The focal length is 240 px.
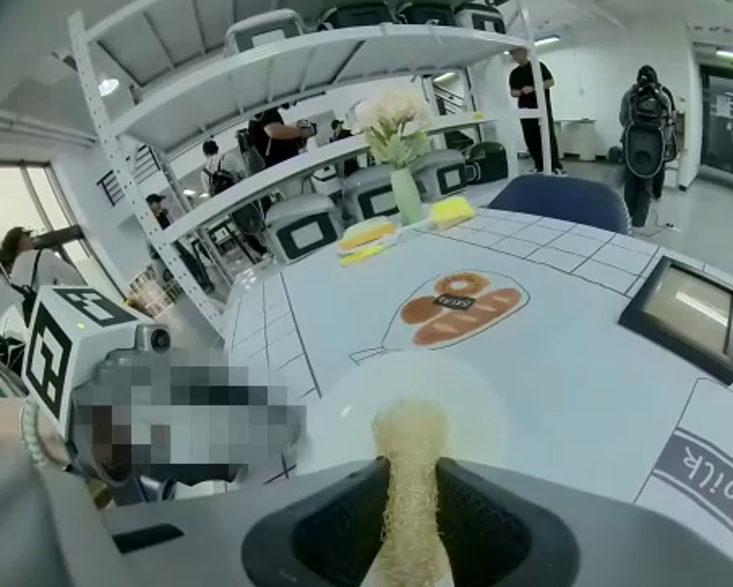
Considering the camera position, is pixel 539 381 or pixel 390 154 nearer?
pixel 539 381

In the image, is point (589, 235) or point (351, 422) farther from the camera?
point (589, 235)

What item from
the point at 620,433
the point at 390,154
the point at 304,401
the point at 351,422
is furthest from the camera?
the point at 390,154

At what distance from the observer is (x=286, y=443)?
0.135 metres

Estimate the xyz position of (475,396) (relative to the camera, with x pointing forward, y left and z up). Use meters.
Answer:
(0.152, -0.078, -0.073)

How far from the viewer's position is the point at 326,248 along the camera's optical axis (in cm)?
65.5

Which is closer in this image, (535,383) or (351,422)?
(535,383)

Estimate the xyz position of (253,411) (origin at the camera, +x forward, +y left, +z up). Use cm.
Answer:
(13.2, 7.0, -6.7)

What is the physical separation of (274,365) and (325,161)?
0.826 metres

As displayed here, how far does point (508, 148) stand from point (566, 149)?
338.8 centimetres

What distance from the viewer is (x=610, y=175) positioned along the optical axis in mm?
2428

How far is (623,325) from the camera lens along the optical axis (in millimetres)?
144

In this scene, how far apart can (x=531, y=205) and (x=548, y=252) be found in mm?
215

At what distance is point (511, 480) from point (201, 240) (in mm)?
1583

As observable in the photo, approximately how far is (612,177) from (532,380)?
4.376 meters

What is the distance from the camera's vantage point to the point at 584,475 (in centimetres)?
8.0

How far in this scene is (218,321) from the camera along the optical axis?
891 mm

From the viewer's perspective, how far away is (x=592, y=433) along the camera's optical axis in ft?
0.315

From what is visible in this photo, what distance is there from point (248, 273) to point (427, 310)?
128.2cm

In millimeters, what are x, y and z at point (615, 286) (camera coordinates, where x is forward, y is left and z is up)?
(184, -262, 21)

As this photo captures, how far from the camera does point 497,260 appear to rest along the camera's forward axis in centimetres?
31.0

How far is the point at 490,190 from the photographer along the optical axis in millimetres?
1254

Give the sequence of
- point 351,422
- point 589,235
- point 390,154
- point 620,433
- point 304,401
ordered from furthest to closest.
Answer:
point 390,154 → point 589,235 → point 304,401 → point 351,422 → point 620,433
